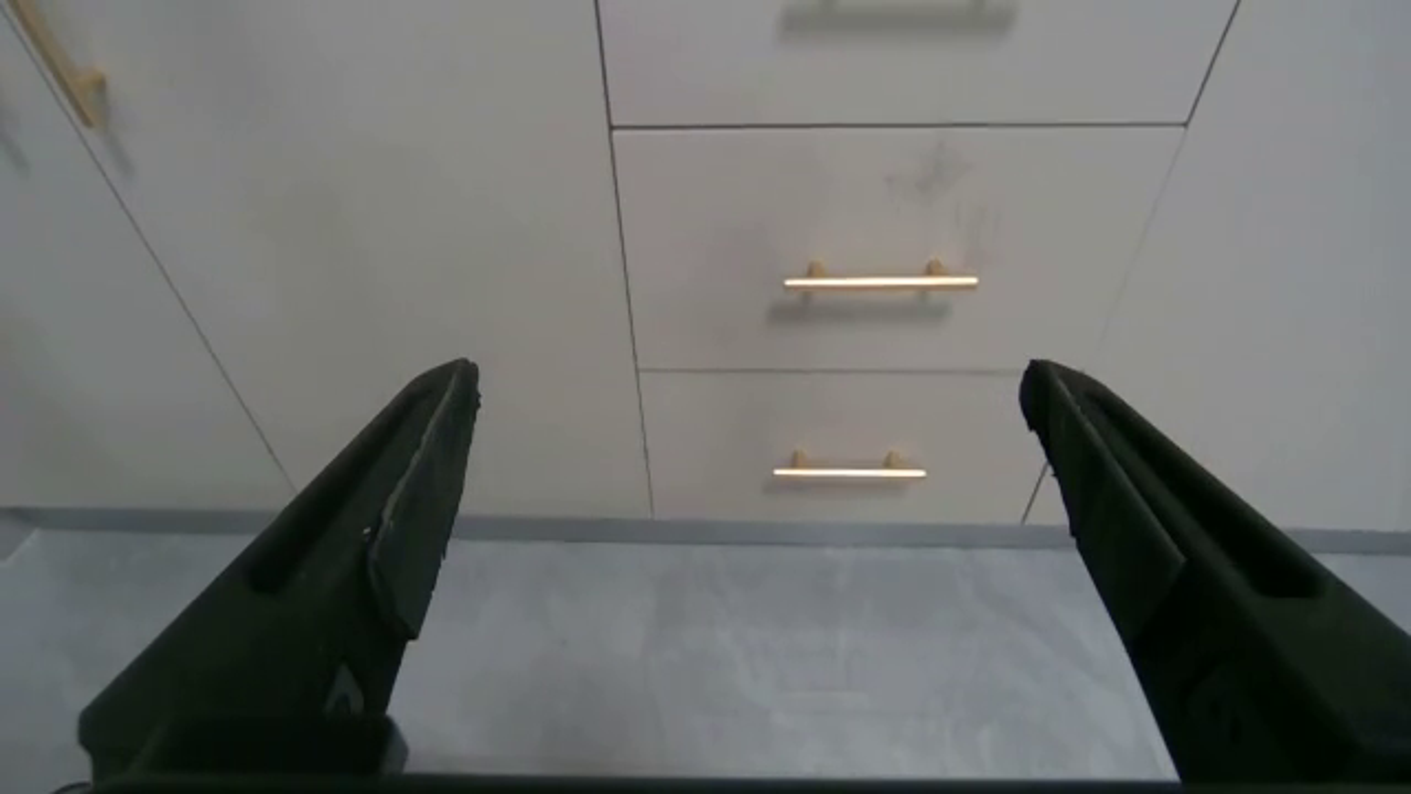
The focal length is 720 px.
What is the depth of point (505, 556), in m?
0.87
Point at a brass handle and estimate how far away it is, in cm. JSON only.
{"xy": [80, 80], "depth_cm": 52.3}
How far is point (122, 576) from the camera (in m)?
0.86
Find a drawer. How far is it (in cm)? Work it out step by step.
Position in the image: (1017, 201)
Edge pixels: (627, 249), (1136, 249)
Span in the image = 1136 - 627 = 509 px
Real span ≈ 41.9 cm
Depth = focal length · real span / span in the image = 720 · 41.9 / 509 = 59.3 cm
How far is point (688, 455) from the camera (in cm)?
77.3
